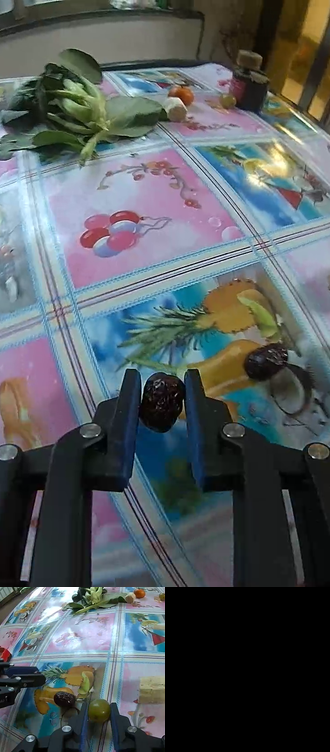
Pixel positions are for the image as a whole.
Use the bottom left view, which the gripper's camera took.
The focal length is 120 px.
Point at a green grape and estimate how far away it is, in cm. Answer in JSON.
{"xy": [99, 711], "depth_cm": 10.8}
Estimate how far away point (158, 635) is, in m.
0.18
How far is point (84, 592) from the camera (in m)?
0.30
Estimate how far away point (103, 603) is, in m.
0.28
